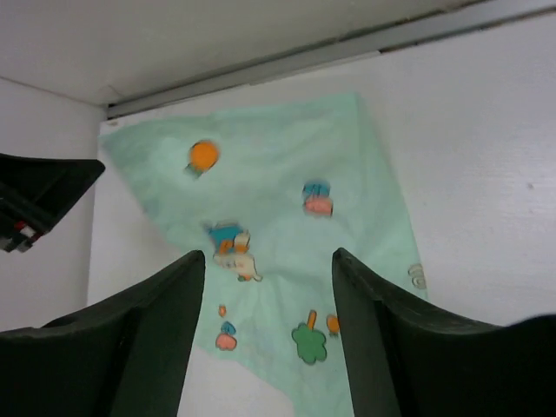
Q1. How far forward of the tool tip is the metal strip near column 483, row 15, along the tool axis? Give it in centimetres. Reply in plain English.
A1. The approach-axis offset between the TCP and the metal strip near column 483, row 15 is 26.0 centimetres.

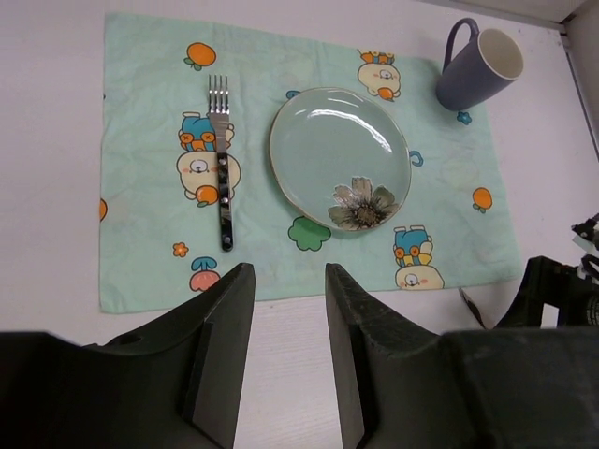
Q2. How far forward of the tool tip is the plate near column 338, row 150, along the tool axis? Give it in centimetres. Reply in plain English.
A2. The approach-axis offset between the TCP and the plate near column 338, row 150 is 30.6 centimetres.

